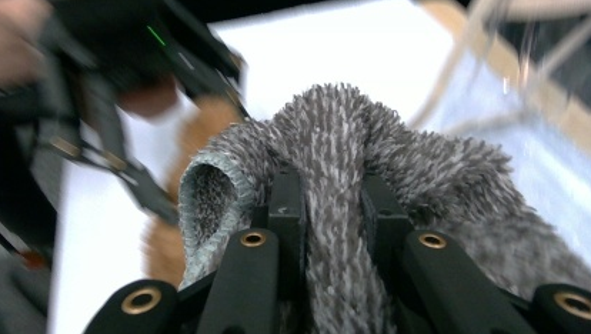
<question>What's the depth to the spot at <129, 26>? Measure in mm. Say it as you would aloud.</question>
<answer>one hundred sixty-three millimetres</answer>
<question>What's the depth to the spot at <291, 119>? Measure in mm. Say it as you would aloud.</question>
<answer>one hundred twenty-one millimetres</answer>
<question>What's the depth to the spot at <164, 237>? Measure in mm. Say it as you would aloud.</question>
<answer>one hundred fifty-six millimetres</answer>
